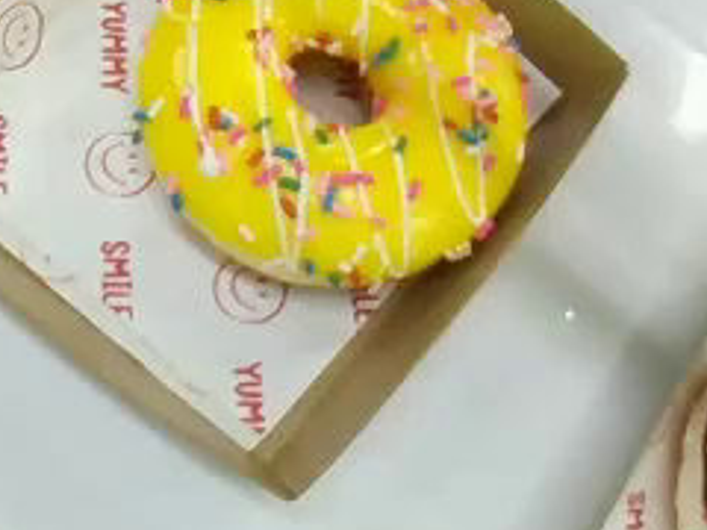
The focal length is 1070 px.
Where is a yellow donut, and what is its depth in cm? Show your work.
Position in the image: (316, 204)
Endpoints: (138, 85), (525, 126)
Span in pixels = √((525 - 138)² + (126 - 85)²) = 389 px
Physical span ≈ 9.0 cm
Distance = focal length · physical span / span in pixels = 1070 · 9.0 / 389 = 24.8 cm
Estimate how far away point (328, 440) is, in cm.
24.0
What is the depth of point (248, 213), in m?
0.228
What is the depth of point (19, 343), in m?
0.248
